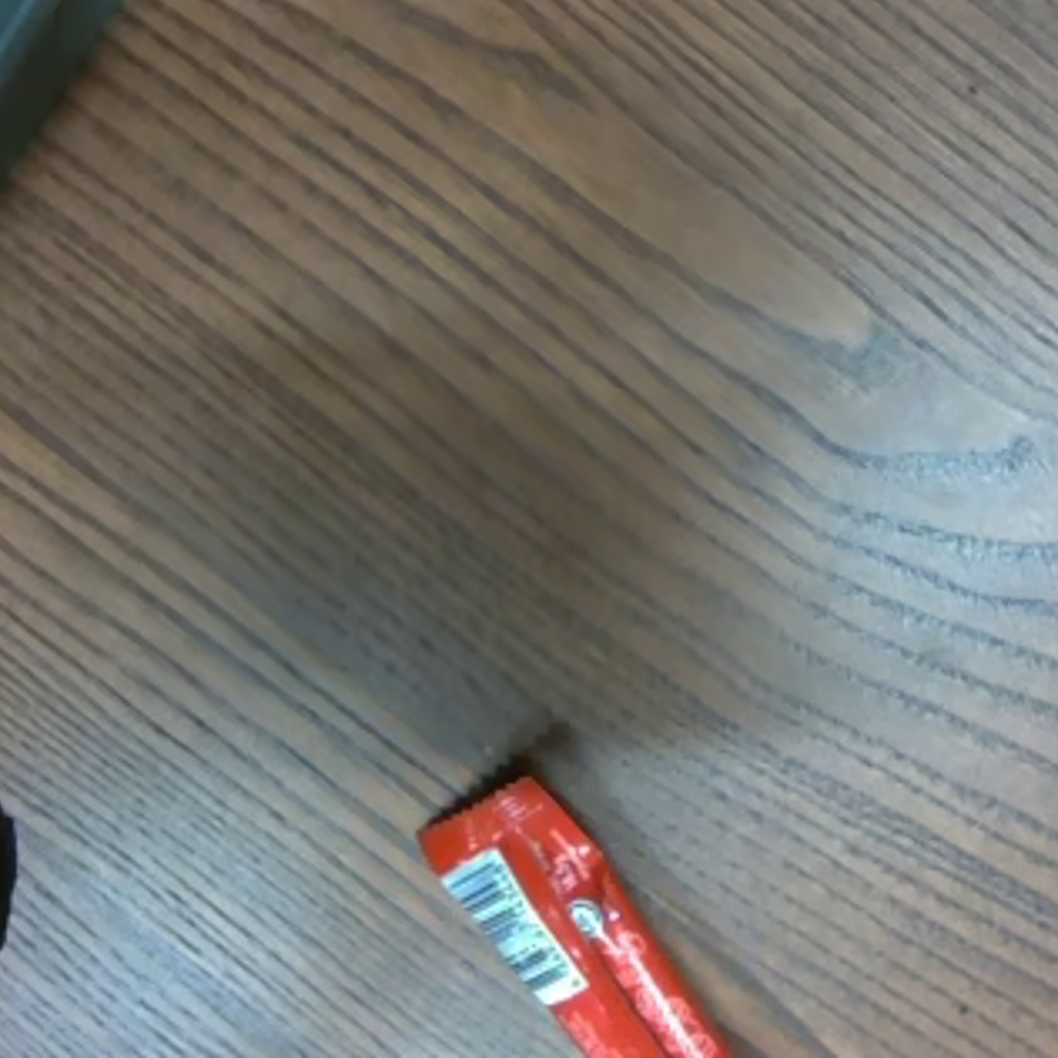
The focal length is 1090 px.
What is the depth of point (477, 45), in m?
0.212
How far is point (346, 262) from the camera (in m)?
0.216
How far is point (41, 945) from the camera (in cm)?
23.2
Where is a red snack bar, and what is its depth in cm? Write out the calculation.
Location: (564, 932)
Edges: (527, 982), (627, 899)
Apparent size = √((627 - 527)² + (982 - 899)²) = 130 px
Physical size ≈ 2.7 cm
Distance = focal length · physical size / apparent size = 1090 · 2.7 / 130 = 22.6 cm
